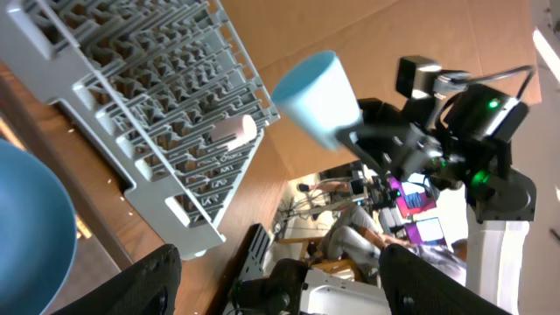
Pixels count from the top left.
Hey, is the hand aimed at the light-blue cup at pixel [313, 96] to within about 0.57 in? no
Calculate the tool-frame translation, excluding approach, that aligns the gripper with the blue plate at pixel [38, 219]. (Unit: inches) Shift 10.4 in to the left and 4.8 in down.
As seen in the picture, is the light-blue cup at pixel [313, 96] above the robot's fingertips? Yes.
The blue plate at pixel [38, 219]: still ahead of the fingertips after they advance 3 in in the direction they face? yes
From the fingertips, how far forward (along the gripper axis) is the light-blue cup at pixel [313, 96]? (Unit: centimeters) That'd be 17.9 cm.
